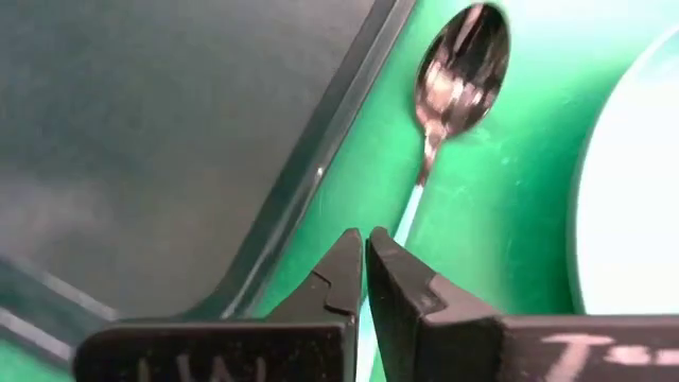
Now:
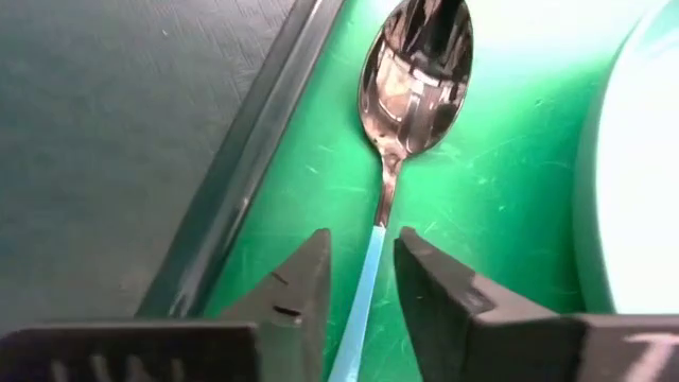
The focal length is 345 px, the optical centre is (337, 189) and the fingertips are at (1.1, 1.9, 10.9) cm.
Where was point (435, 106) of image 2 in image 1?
[469, 104]
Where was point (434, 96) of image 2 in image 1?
[469, 97]
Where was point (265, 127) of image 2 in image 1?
[345, 109]
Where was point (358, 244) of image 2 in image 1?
[402, 197]
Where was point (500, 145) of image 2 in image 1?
[526, 132]
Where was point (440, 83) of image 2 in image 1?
[475, 88]
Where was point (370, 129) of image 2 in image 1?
[420, 114]
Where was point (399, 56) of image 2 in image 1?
[444, 67]
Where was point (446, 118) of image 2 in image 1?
[477, 113]
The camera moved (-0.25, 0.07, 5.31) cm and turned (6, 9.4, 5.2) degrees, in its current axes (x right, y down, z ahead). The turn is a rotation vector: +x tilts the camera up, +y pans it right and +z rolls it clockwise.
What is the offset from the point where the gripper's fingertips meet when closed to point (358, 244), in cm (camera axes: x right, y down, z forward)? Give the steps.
In image 1: (402, 197)
Lens distortion: small
Without the rotation = (402, 197) rotated by (-6, -9.4, -5.2) degrees = (347, 230)
Shift in y = 230 − 244 = -14 px
Pixels from centre = 230 − 189 = 41 px
Depth = (focal length × move down − pixels from centre × move ahead) ÷ shift = (345 × 0.07 − 41 × 5.31) ÷ (-14) = (24.15 − 217.71) ÷ (-14) = -193.56 ÷ (-14) = 13.8 cm
Right of the camera = (x − centre x) × depth ÷ focal length = (358 − 337) × 13.8 ÷ 345 = 0.8 cm
Down from the camera = (y − centre y) × depth ÷ focal length = (244 − 189) × 13.8 ÷ 345 = 2.2 cm
Offset = (right, down, depth) − fingertips = (0.8, 2.2, 13.8) − (1.1, 1.9, 10.9) = (-0.3, 0.3, 2.9) cm
Between the fingers? no
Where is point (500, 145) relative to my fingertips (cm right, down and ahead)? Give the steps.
In image 1: (526, 132)
Lens distortion: small
Without the rotation = (526, 132) rotated by (-6, -9.4, -5.2) degrees = (452, 158)
Shift in x = 452 − 500 = -48 px
Pixels from centre = 452 − 337 = 115 px
Depth = (focal length × move right − pixels from centre × move ahead) ÷ shift = (345 × (-0.25) − 115 × 5.31) ÷ (-48) = (-86.25 − 610.65) ÷ (-48) = -696.9 ÷ (-48) = 14.5 cm
Right of the camera = (x − centre x) × depth ÷ focal length = (500 − 337) × 14.5 ÷ 345 = 6.9 cm
Down from the camera = (y − centre y) × depth ÷ focal length = (145 − 189) × 14.5 ÷ 345 = -1.8 cm
Offset = (right, down, depth) − fingertips = (6.9, -1.8, 14.5) − (1.1, 1.9, 10.9) = (5.8, -3.7, 3.6) cm
Between the fingers? no
